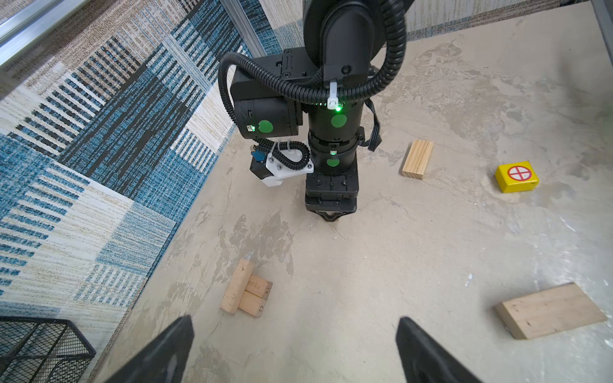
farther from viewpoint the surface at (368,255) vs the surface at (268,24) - The surface at (268,24).
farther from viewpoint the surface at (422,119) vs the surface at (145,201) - The surface at (145,201).
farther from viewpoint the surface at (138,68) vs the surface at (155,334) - The surface at (138,68).
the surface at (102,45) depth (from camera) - 42.3 cm.
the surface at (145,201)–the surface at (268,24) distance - 58.0 cm.
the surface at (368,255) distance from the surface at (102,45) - 60.8 cm.
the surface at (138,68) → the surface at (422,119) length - 59.3 cm.
